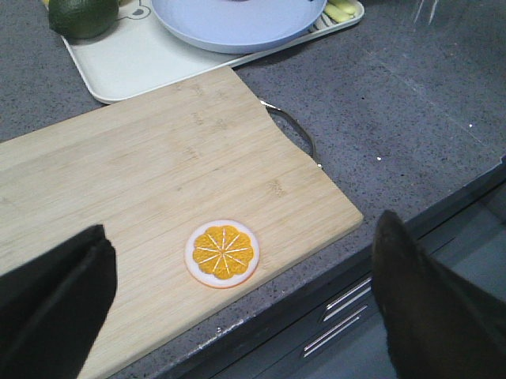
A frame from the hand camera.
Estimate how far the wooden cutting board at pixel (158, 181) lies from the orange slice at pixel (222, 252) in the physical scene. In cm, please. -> approximately 9.2cm
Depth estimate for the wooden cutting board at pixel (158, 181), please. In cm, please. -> approximately 34.7cm
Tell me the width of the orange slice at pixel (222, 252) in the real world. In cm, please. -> approximately 5.8cm
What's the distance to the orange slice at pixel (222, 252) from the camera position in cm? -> approximately 30.4cm
